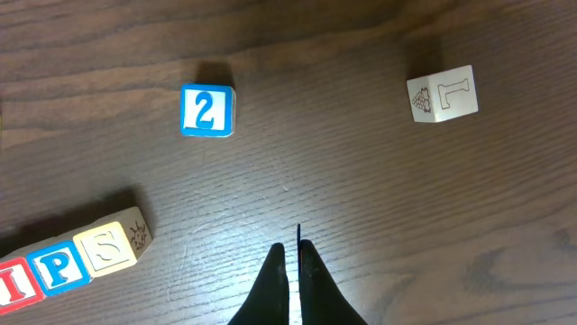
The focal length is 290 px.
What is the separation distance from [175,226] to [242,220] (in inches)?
1.91

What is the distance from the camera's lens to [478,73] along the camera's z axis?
215 mm

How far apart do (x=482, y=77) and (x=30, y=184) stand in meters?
0.33

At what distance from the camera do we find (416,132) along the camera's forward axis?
0.711 feet

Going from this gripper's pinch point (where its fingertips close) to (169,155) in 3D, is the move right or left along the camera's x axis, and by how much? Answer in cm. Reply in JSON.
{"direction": "left", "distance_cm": 8.0}

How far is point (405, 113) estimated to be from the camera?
0.21 metres

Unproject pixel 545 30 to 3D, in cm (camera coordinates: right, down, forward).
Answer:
(19.2, -9.6, 21.5)

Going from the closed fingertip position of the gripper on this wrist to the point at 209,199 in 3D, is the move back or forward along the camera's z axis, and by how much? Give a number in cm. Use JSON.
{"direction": "forward", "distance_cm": 11.5}

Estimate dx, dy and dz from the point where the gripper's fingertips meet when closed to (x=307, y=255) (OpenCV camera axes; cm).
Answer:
(0.6, -0.9, -1.4)

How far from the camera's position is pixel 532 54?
21.6 cm

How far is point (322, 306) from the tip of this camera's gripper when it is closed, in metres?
0.04

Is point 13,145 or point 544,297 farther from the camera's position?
point 544,297

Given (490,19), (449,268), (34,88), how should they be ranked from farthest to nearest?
(449,268)
(490,19)
(34,88)

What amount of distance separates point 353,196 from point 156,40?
0.17 m

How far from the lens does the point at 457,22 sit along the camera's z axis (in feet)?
0.68

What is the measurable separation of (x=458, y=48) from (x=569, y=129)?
11.4 centimetres

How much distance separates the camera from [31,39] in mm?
184

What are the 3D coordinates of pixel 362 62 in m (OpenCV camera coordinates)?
(0.054, -0.069, 0.206)

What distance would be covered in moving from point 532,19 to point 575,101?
7.4cm

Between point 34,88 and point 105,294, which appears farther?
point 105,294

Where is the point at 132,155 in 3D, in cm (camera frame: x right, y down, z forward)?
(-10.5, -0.4, 20.1)

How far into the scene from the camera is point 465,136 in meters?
0.22

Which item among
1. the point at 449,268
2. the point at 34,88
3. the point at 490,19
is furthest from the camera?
the point at 449,268

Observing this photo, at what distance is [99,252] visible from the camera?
7.00 inches

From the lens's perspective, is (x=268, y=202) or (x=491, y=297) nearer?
(x=268, y=202)

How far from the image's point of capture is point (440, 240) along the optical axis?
23.1 cm

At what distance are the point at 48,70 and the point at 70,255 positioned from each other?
0.12 meters
